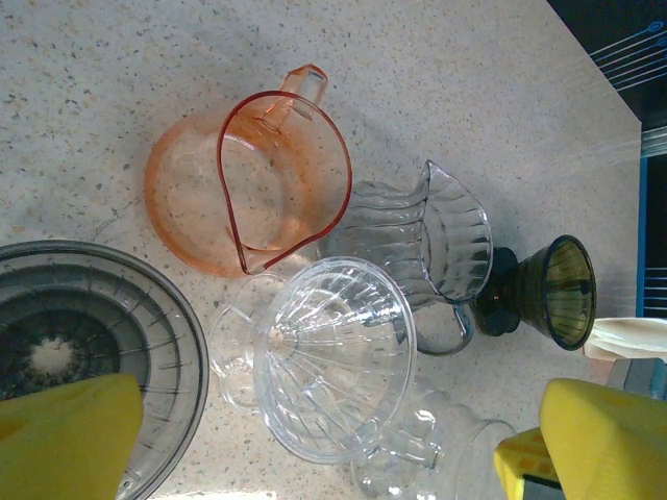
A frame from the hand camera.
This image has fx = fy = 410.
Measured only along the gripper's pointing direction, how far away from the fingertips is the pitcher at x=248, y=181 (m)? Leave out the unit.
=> 0.198
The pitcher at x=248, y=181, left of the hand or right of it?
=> left
